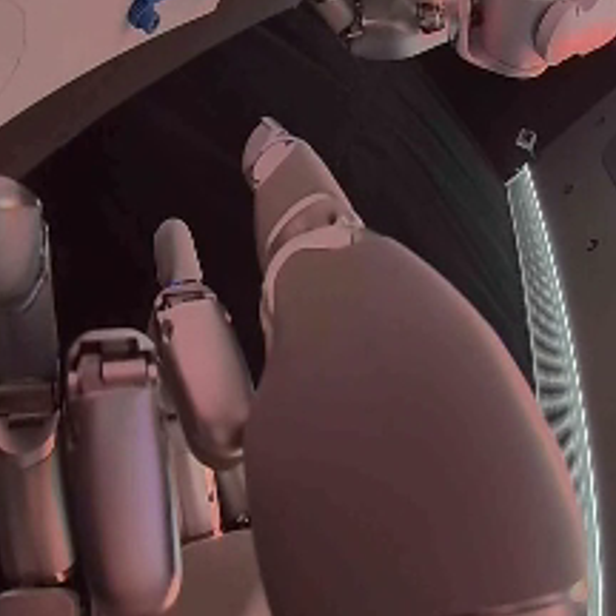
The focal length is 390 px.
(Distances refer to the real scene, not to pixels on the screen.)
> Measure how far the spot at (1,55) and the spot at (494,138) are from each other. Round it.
11 feet
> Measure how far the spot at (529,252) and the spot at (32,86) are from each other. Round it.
10 feet
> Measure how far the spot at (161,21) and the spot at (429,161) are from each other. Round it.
6 feet
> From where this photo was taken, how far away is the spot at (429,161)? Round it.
6 feet
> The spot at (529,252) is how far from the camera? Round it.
8 feet
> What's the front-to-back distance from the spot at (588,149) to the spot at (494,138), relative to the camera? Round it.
2 feet
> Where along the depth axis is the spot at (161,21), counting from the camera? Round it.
1 foot
